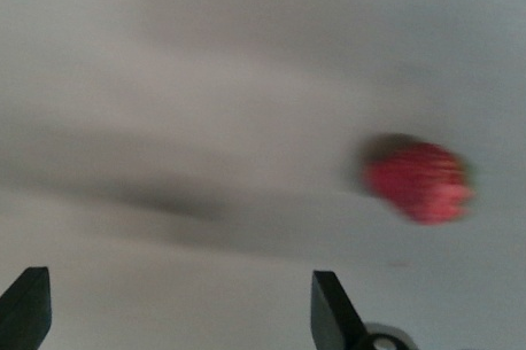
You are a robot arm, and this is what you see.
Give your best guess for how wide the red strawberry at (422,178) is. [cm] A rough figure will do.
approx. 3 centimetres
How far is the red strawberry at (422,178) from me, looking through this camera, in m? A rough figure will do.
approx. 0.17 metres
